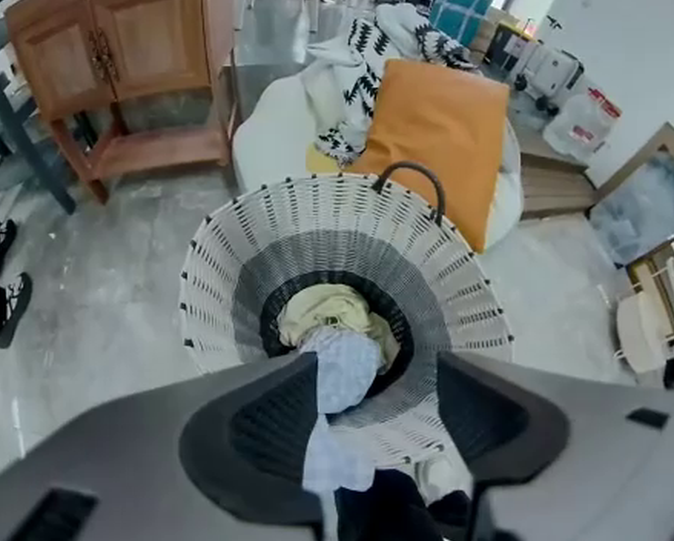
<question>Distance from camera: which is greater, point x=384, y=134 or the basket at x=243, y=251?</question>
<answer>Point x=384, y=134</answer>
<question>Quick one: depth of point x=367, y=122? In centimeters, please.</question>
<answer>~62.5 centimeters</answer>
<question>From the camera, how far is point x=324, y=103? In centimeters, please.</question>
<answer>~66.3 centimeters</answer>
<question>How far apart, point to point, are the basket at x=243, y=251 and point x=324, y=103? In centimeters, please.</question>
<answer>~59.4 centimeters</answer>
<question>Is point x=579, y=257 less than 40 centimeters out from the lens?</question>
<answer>No</answer>
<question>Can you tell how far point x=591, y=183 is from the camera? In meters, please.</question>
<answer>~1.262 meters</answer>
